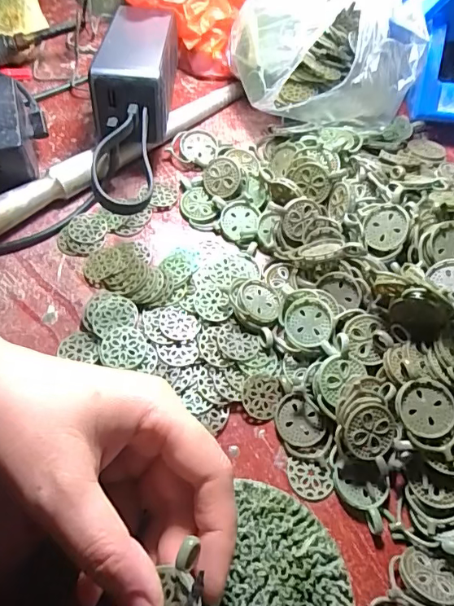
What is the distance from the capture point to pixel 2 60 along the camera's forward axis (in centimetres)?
37.4

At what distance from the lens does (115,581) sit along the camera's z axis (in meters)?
0.17

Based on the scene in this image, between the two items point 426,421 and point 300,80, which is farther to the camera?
point 300,80

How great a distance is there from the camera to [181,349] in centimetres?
28.4

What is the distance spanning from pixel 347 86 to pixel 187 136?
0.402ft

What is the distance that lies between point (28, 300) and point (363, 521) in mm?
234

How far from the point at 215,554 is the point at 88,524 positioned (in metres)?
0.05

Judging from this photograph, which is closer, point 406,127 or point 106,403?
point 106,403

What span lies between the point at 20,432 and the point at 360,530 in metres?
0.18

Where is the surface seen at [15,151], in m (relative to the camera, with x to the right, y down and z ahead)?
(-0.138, -0.100, 0.300)

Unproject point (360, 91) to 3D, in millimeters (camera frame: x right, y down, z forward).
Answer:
(93, -148, 319)

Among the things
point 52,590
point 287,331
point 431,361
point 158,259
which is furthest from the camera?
point 158,259

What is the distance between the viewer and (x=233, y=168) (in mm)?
330

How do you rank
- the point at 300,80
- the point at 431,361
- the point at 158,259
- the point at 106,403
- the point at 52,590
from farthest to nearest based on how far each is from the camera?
the point at 300,80 → the point at 158,259 → the point at 431,361 → the point at 52,590 → the point at 106,403

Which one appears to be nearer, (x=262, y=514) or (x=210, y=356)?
(x=262, y=514)

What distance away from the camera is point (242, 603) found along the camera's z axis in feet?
0.70

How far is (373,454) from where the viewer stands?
0.831 ft

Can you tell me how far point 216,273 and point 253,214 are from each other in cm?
5.6

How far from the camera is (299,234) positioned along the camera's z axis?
32.0 cm

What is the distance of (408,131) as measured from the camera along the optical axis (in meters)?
0.39

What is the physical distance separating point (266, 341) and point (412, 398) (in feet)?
0.28

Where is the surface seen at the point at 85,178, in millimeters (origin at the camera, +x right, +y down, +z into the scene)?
(-102, -90, 330)

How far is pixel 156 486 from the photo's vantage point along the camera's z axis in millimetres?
209
